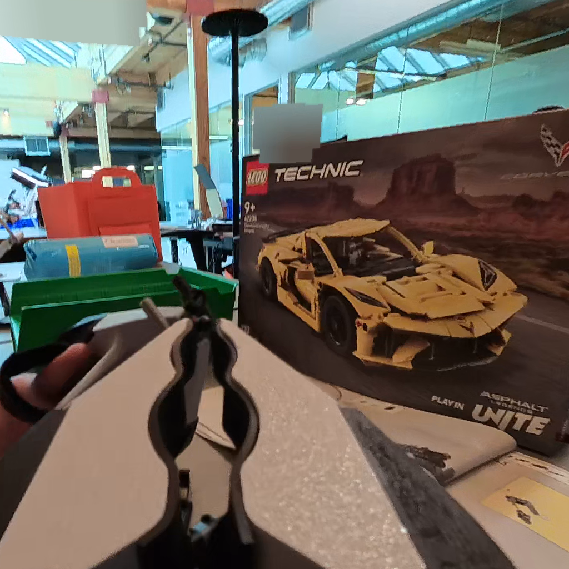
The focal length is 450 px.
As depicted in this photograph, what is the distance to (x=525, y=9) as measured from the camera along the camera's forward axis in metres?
4.744

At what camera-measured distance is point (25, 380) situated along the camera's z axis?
195 millimetres

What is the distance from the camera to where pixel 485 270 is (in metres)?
0.420

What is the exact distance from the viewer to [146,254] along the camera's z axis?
1.335 metres

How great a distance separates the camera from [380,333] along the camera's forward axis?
0.487 meters

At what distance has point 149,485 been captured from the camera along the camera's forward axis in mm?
70

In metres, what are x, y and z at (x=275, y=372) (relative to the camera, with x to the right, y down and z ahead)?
(-0.003, 0.022, 0.106)

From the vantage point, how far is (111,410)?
8.6cm

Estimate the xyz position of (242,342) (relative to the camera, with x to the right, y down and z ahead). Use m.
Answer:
(-0.012, 0.016, 0.117)

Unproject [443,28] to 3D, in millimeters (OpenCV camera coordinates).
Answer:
(1389, -2279, 5069)

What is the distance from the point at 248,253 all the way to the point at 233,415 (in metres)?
0.511

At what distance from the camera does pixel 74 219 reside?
1388 mm

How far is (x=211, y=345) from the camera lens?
0.137 meters

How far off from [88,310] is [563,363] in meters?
0.466
